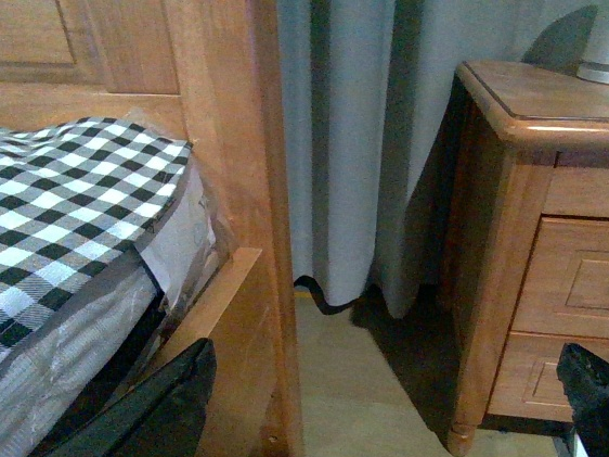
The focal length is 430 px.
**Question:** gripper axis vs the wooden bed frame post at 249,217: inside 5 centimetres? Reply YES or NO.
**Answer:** NO

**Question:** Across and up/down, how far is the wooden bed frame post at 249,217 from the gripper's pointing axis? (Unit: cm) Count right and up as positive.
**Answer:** -8.7, -7.2

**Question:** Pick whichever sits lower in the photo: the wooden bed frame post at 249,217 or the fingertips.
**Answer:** the fingertips

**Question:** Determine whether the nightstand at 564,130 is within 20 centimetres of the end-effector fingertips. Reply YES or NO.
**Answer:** NO

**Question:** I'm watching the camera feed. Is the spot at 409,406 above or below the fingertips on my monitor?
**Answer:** below

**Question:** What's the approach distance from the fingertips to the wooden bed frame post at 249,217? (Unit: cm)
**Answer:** 24.8

